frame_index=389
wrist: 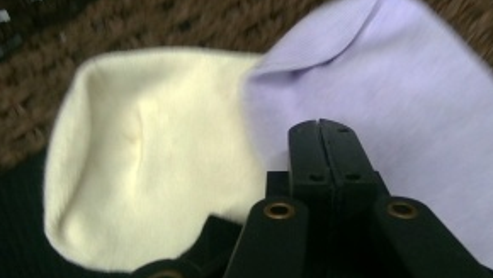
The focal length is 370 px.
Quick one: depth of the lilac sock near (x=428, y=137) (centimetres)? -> About 10.7 centimeters from the camera.
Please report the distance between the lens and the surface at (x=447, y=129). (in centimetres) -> About 10.7 centimeters.
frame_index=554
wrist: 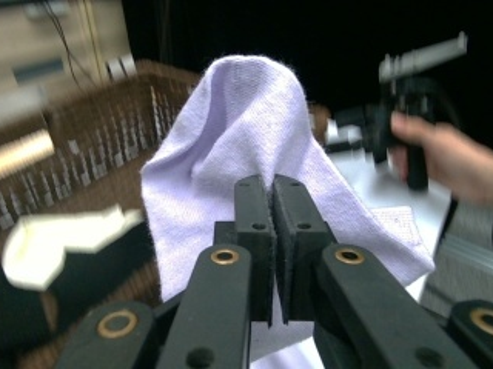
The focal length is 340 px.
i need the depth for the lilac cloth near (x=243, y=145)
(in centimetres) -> 12.3 centimeters.
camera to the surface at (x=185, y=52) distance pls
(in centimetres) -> 157.2 centimeters, roughly.
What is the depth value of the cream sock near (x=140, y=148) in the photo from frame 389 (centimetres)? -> The camera is 12.9 centimeters from the cream sock near (x=140, y=148) in the photo from frame 389.
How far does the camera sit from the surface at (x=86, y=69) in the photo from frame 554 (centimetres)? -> Estimated at 156.6 centimeters.
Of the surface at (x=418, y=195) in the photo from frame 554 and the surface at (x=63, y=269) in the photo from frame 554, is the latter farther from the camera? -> no
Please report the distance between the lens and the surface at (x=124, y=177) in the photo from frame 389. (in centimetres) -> It's 12.6 centimeters away.
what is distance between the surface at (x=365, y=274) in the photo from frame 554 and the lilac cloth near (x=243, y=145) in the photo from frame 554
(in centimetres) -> They're about 7.0 centimeters apart.
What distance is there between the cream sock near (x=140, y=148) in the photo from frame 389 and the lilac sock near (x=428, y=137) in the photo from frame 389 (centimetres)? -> About 9.3 centimeters apart.
